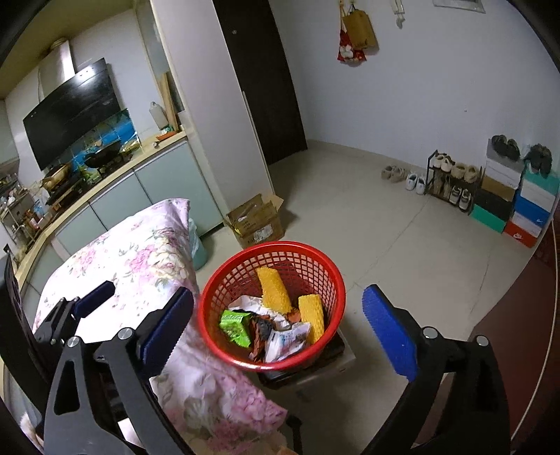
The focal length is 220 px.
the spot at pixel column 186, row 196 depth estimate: 131.8 centimeters
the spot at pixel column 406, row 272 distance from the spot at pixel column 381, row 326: 104.8 centimeters
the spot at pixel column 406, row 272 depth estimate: 93.3 centimeters
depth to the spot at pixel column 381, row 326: 8.5 centimeters
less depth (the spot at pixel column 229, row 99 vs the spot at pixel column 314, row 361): the spot at pixel column 314, row 361
